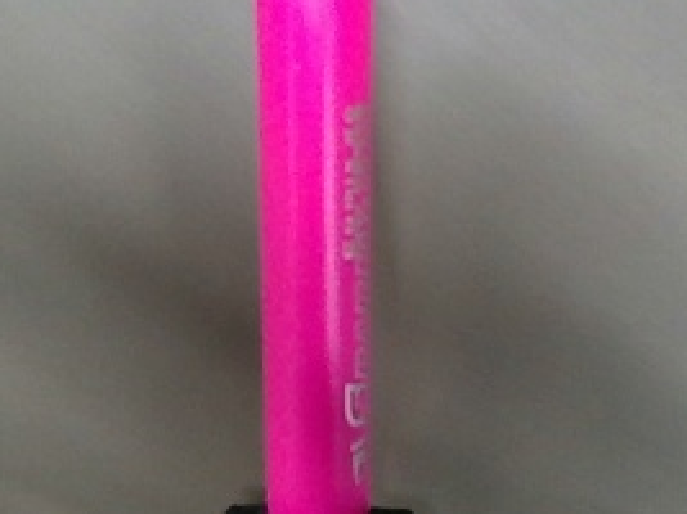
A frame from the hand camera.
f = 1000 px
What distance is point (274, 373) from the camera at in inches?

Approximately 5.5 inches.

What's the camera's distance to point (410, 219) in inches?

Approximately 6.3 inches.

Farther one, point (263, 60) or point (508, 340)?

Point (508, 340).

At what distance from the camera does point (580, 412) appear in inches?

Approximately 6.5 inches.

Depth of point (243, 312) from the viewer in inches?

Approximately 6.5 inches.

